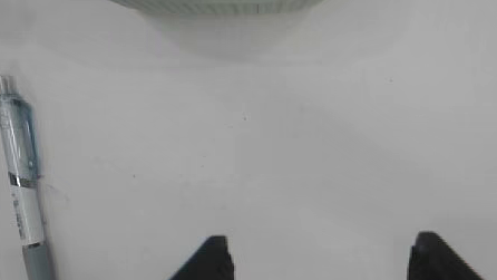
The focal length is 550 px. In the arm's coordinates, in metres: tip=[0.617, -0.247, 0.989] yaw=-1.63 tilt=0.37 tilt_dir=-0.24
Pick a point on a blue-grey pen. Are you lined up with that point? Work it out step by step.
Blue-grey pen: pixel (13, 110)
Spot straight below the gripper: (289, 156)
Error right in the picture ≈ -0.151 m
Error up in the picture ≈ 0.028 m
Picture right, in the arm's axes = (cos(yaw), sin(yaw)) = (cos(-1.63), sin(-1.63)) = (-0.059, -0.998)
Picture up, in the arm's axes = (-sin(yaw), cos(yaw)) = (0.998, -0.059)
Move = error right * picture right + error up * picture up = -0.151 * (-0.059, -0.998) + 0.028 * (0.998, -0.059) = (0.037, 0.149) m
Goal = tip + move = (0.617, -0.247) + (0.037, 0.149) = (0.654, -0.098) m
Distance to move = sqrt(0.037^2 + 0.149^2) = 0.154 m
Lined up (within 0.02 m)? 0.154 >= 0.02, so no
